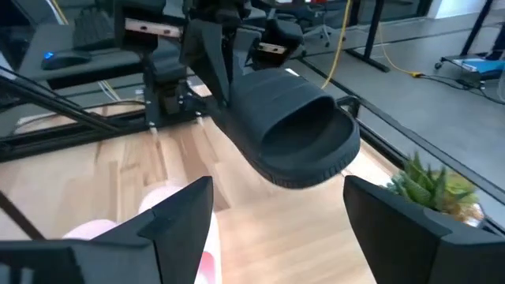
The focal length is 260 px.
**Question:** Suppose the pink slide gets nudged to the right in the picture; would it end up more centred?
A: yes B: no
**Answer:** A

**Question:** Would a small move of the gripper to the camera's right take it farther from the pink slide?
A: no B: yes
**Answer:** B

